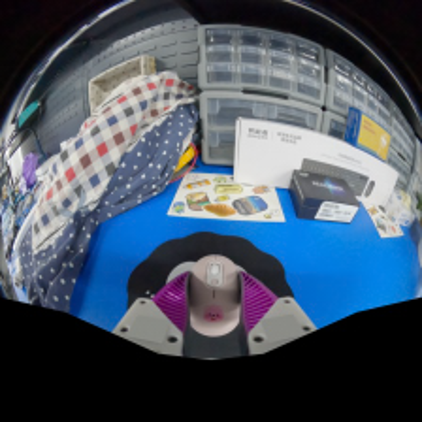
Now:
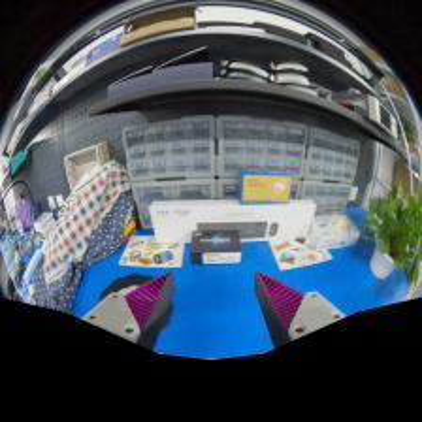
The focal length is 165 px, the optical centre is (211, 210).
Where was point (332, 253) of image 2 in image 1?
[402, 229]
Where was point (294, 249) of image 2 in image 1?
[382, 217]
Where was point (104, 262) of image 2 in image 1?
[138, 212]
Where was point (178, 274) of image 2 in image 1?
[282, 232]
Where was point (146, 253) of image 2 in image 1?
[217, 197]
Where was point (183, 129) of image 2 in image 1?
[288, 43]
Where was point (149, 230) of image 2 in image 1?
[216, 167]
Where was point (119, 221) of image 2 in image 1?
[175, 141]
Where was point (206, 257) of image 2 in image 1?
[323, 208]
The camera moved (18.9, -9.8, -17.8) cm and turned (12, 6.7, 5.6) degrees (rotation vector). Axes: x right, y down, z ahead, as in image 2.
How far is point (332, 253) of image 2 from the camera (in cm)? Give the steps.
In image 1: (402, 229)
Lens distortion: too large to triangulate
Depth by eye ~ 45.0 cm
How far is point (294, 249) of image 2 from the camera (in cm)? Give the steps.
In image 1: (382, 217)
Lens distortion: too large to triangulate
Depth by eye ~ 49.1 cm
